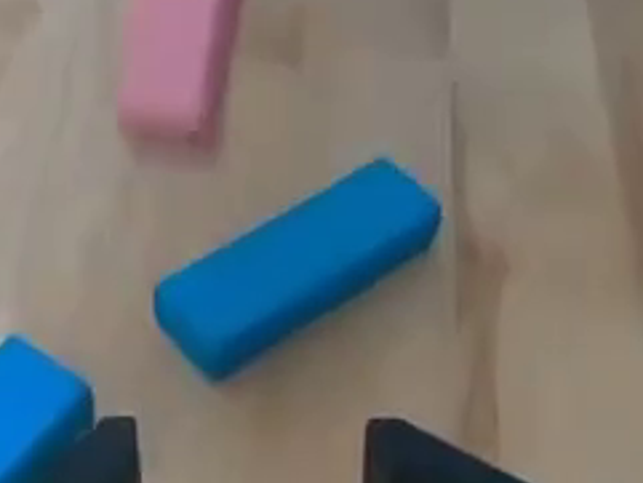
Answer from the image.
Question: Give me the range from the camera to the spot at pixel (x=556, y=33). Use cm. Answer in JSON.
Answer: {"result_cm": 31.5}

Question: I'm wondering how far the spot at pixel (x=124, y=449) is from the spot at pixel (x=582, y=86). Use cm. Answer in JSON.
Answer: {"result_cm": 23.9}

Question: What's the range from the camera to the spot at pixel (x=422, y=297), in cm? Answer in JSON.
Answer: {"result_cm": 23.0}

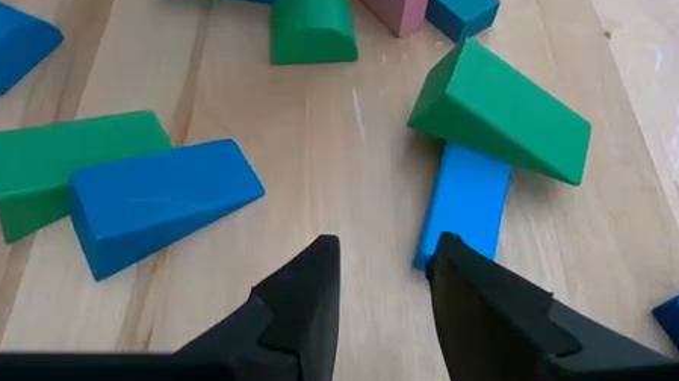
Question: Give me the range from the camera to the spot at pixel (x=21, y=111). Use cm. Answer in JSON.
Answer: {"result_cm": 19.9}

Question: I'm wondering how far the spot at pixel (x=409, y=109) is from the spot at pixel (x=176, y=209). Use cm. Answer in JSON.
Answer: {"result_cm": 10.1}

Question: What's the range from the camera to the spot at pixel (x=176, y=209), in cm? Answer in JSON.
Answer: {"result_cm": 16.5}

